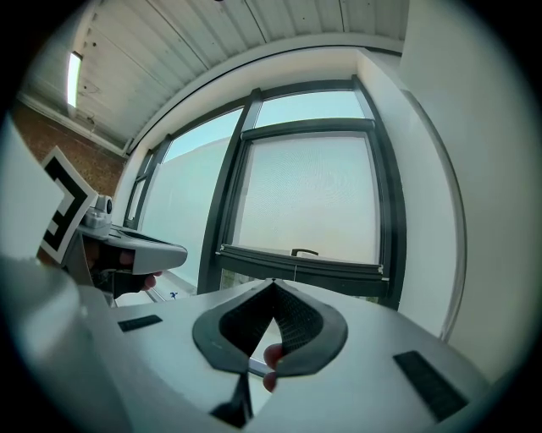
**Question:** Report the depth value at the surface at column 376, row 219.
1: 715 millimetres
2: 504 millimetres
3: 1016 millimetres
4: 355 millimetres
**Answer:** 2

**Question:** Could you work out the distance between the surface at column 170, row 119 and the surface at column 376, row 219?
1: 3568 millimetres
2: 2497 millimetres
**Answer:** 2

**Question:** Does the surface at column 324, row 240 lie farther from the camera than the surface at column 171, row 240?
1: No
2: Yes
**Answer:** 1

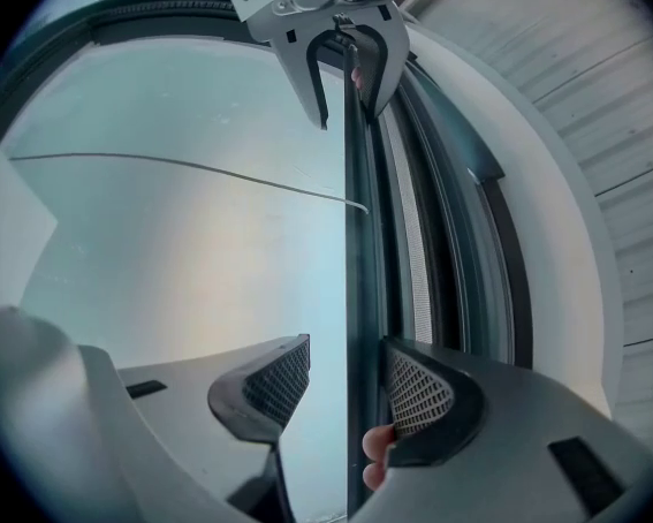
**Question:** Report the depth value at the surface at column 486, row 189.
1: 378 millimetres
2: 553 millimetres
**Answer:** 2

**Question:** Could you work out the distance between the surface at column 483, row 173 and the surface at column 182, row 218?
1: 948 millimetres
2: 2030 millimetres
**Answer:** 1

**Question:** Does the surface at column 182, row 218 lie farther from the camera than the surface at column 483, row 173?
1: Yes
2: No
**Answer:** 2

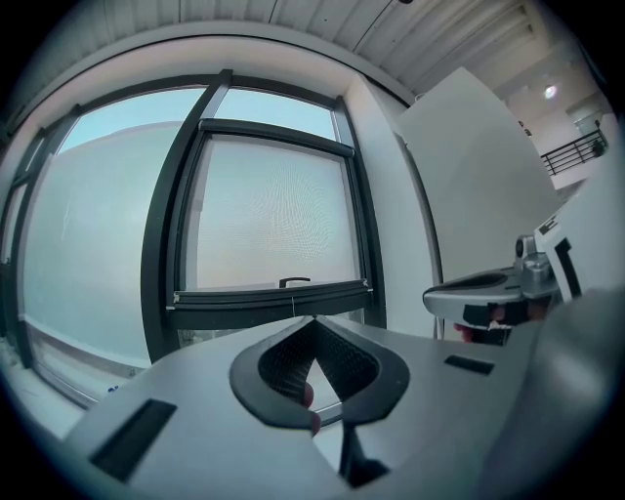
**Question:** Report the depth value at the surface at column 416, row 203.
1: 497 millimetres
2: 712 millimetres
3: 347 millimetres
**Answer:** 1

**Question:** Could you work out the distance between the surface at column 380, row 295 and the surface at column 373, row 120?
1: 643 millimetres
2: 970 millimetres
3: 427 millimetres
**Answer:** 2

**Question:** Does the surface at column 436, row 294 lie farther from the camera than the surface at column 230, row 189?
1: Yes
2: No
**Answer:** 2

